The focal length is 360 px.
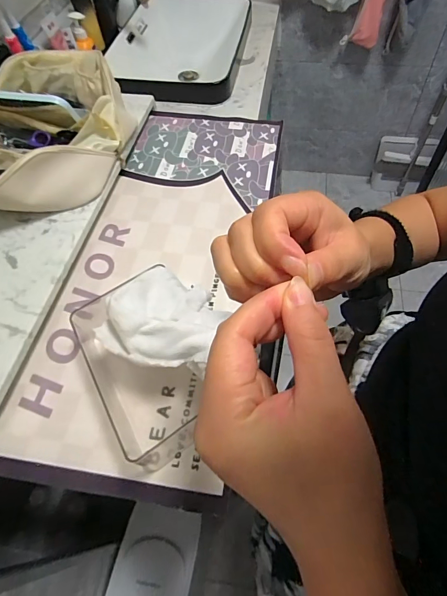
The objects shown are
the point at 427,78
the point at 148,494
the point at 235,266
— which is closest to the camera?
the point at 235,266

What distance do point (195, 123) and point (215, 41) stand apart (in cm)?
43.0

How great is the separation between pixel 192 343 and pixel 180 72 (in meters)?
0.836

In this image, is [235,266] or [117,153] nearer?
[235,266]

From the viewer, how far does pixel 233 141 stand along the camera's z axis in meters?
0.622

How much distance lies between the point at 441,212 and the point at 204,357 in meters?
0.262

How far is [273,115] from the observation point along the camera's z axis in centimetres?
122.3

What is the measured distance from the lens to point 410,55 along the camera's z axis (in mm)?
913

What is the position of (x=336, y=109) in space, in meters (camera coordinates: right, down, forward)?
(0.394, -0.661, 1.138)

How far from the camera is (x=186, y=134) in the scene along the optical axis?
25.17 inches

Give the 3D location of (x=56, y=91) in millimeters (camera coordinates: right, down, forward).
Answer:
(-285, -356, 594)

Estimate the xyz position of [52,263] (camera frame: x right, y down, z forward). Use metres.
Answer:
(-0.224, -0.053, 0.508)

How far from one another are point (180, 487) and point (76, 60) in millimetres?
632

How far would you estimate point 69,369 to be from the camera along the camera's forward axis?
0.486 m

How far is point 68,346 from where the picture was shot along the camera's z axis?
19.51 inches

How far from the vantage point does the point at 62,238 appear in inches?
20.62

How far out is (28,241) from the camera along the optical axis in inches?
20.74

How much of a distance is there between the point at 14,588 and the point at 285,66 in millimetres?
1280

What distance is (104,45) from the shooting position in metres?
0.802

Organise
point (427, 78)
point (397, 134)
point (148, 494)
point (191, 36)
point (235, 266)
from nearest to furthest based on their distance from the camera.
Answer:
point (235, 266) → point (148, 494) → point (191, 36) → point (427, 78) → point (397, 134)

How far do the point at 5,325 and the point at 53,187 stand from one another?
0.186 meters

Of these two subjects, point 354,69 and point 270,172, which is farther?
point 354,69

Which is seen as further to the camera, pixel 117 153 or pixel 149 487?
pixel 117 153
